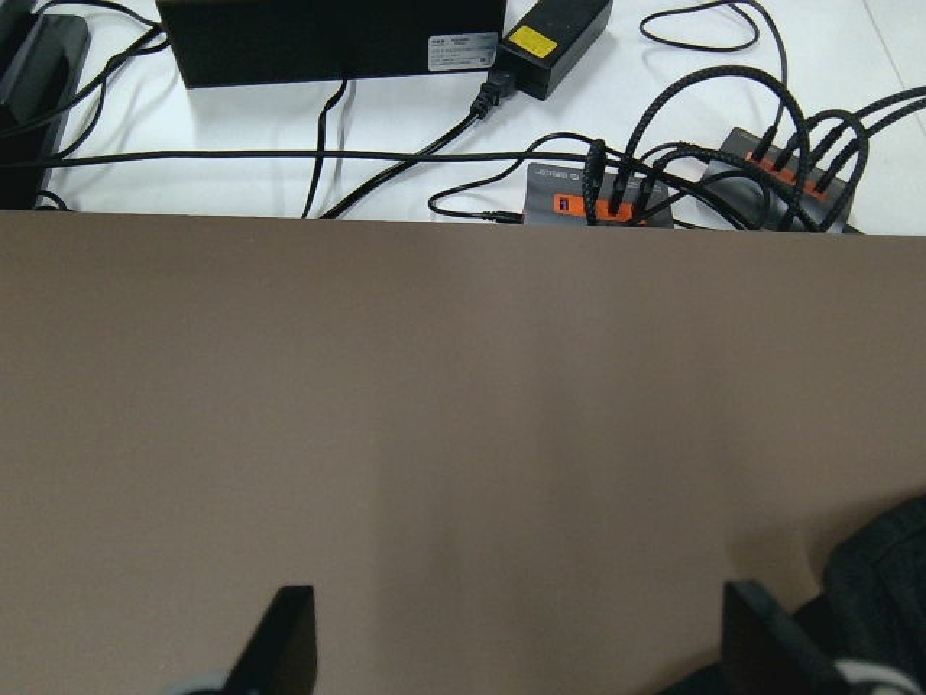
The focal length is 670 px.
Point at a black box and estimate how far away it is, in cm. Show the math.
Location: (229, 42)
Edges: (172, 44), (497, 44)
Apparent size = 497 − 172 = 325 px
Physical size ≈ 21.9 cm
Distance from the camera = focal length × physical size / apparent size = 670 × 21.9 / 325 = 45.1 cm
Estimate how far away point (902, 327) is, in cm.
34.6
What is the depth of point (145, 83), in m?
0.474
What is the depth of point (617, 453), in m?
0.300
